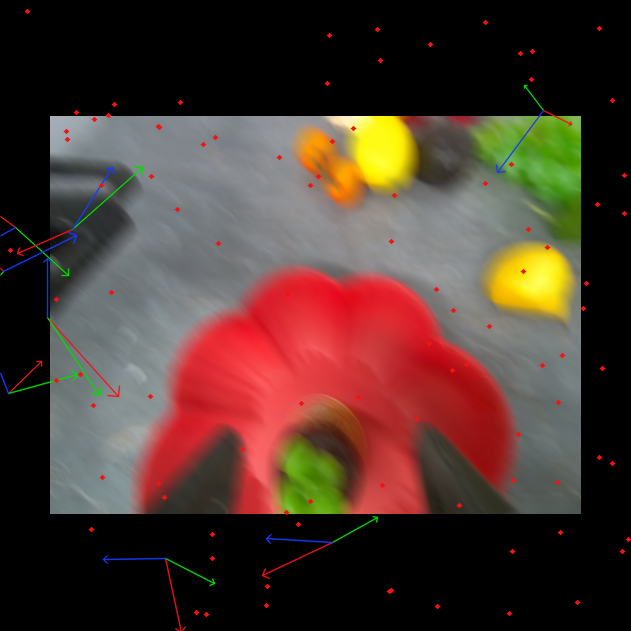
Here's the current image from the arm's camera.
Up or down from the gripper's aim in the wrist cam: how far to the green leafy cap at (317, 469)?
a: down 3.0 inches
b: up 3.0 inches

a: down 3.0 inches

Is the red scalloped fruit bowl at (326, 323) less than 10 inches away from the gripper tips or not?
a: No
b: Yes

b: Yes

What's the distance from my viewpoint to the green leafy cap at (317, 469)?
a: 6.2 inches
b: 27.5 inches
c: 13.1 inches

a: 6.2 inches

